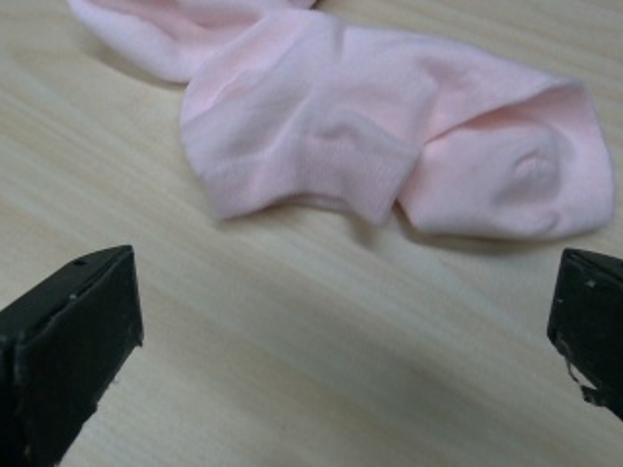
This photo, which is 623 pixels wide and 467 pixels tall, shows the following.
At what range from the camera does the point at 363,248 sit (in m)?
0.143

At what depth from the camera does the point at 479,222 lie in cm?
13.4

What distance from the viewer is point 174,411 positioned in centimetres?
13.0

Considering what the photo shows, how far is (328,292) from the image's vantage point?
0.139 metres

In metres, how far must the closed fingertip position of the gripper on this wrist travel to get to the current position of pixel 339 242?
0.032

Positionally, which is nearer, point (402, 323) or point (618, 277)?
point (618, 277)

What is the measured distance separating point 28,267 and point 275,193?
3.57 inches

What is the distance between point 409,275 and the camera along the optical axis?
0.140 metres

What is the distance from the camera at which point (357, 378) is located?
0.131 metres

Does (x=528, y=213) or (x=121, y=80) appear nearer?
(x=528, y=213)

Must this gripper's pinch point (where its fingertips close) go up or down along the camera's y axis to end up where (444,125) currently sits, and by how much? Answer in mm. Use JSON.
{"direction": "up", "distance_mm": 43}

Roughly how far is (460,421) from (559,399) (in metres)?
0.031

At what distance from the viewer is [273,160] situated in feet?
0.462

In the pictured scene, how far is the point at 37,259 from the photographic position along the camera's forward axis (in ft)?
0.481

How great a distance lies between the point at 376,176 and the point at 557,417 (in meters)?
0.090

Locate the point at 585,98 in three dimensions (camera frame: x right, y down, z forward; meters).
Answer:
(0.090, -0.045, 0.139)

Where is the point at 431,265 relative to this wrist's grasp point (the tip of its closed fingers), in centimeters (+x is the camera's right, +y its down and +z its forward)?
(3.2, 0.4, 2.8)

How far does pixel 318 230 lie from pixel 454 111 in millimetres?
61

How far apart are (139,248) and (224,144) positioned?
4.7cm

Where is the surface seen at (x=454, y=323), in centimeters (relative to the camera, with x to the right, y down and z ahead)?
(4.5, 2.9, 13.4)

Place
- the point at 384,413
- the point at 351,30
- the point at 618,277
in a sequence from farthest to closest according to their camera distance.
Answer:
the point at 351,30
the point at 384,413
the point at 618,277

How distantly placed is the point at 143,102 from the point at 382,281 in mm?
114

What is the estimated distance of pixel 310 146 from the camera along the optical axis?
13.9 cm

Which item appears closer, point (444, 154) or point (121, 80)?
point (444, 154)

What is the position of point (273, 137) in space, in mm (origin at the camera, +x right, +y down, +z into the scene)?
(-13, -32, 143)

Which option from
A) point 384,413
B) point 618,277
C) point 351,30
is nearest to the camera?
point 618,277

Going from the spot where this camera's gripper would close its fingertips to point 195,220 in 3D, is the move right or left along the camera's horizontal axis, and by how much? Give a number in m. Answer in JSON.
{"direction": "left", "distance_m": 0.048}
